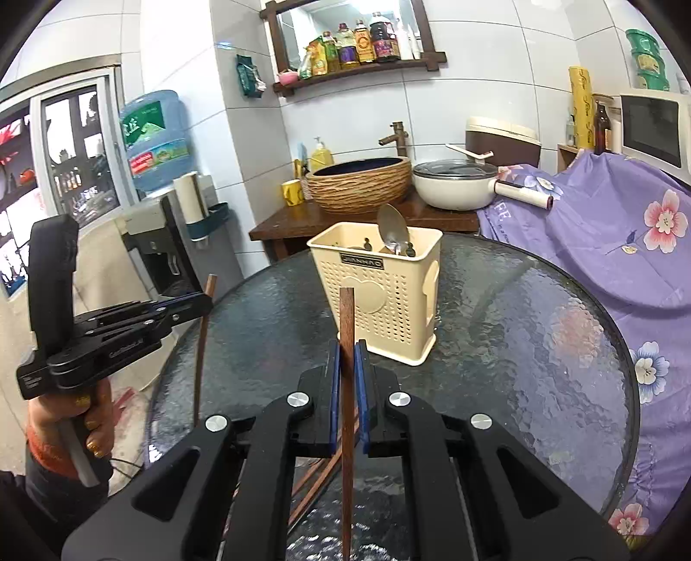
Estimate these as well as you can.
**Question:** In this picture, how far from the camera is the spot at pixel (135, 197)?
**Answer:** approx. 889 millimeters

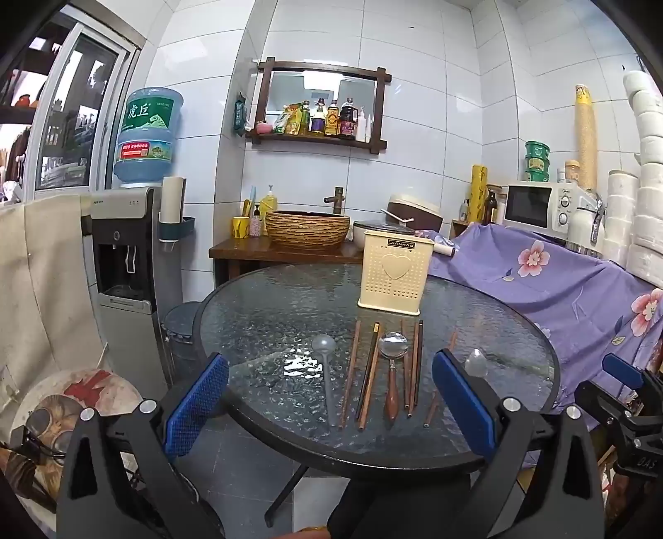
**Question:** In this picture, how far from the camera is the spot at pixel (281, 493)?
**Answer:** approx. 566 millimeters

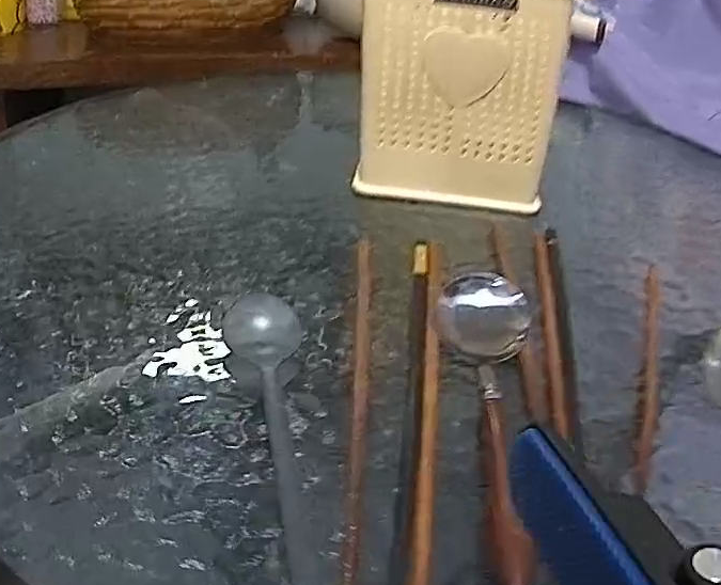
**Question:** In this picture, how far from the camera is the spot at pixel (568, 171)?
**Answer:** approx. 542 millimeters

